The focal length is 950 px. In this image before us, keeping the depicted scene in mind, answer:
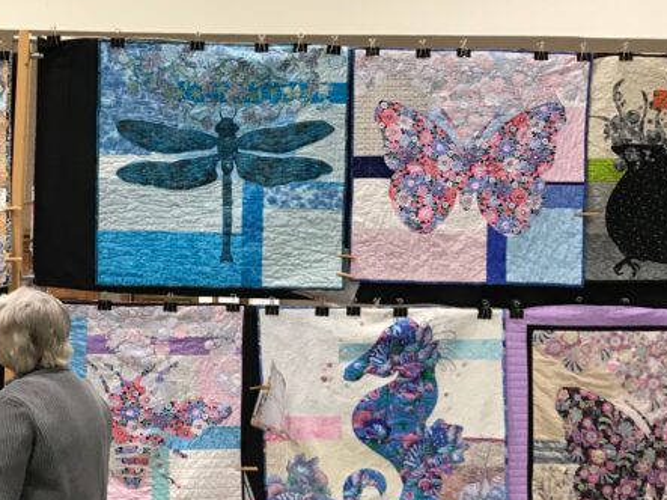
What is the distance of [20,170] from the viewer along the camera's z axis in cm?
285

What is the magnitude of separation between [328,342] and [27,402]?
1265 millimetres

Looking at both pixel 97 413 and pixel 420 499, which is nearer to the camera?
pixel 97 413

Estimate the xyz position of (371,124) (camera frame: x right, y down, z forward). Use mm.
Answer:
(106, -388, 3088)

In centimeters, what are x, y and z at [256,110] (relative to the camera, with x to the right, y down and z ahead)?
(-25, -43, 303)

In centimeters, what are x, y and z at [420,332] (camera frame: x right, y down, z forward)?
(27, 26, 308)

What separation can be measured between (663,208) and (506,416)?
82 centimetres

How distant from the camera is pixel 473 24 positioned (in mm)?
4767

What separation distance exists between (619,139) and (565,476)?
1.08 meters

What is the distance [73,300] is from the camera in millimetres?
2906

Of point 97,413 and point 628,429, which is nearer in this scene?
point 97,413

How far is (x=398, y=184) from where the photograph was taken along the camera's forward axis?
3086 millimetres

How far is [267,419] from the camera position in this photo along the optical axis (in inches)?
117

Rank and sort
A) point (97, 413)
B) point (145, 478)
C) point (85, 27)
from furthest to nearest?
point (85, 27) > point (145, 478) > point (97, 413)

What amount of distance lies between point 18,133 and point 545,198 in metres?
1.65

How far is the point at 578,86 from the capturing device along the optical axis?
3.22m

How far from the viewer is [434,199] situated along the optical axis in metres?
3.11

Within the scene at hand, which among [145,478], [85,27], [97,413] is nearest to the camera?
[97,413]

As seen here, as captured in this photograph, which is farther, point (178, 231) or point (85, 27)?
point (85, 27)

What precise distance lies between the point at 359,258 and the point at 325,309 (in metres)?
0.19

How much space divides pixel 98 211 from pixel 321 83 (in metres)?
0.80

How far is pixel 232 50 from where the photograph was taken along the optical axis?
9.96 feet

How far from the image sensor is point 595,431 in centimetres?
316
